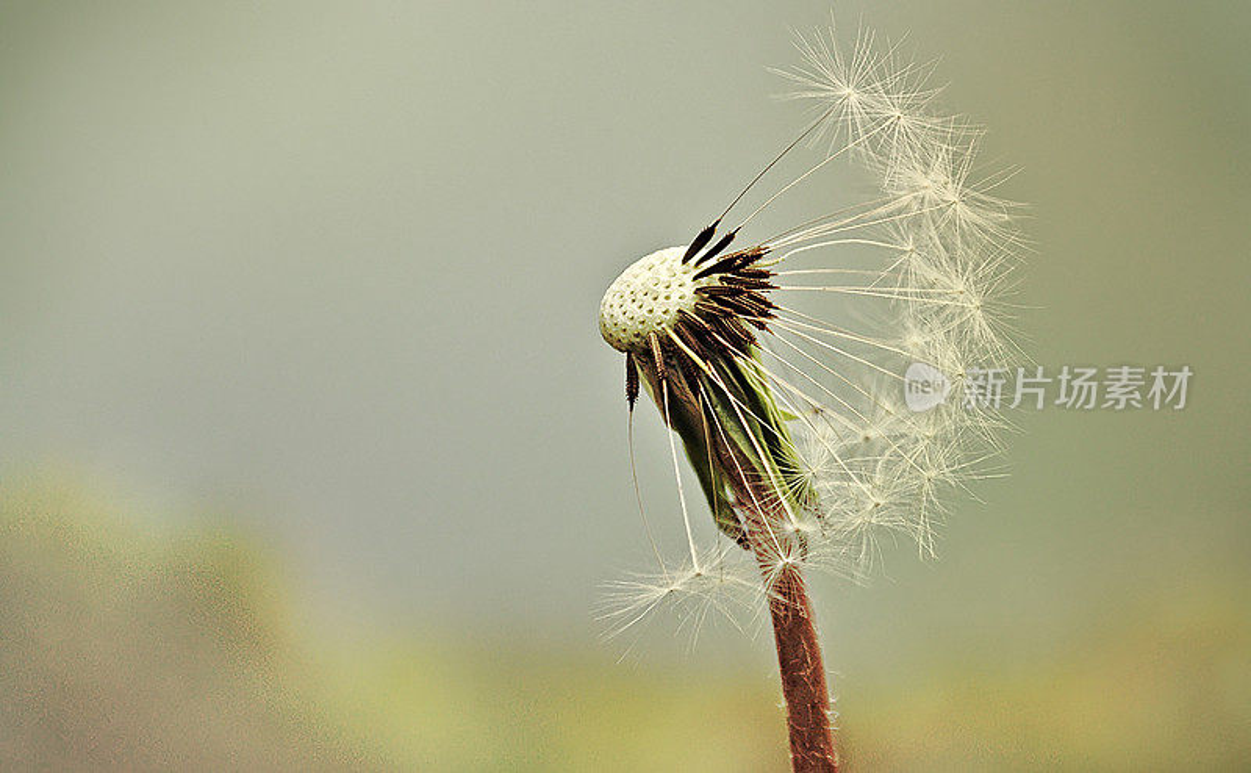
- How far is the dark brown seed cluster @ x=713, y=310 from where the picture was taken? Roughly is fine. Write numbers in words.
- eleven centimetres
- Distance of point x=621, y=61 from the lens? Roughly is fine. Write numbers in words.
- sixteen centimetres
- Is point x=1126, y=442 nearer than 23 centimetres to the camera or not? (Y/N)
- Y
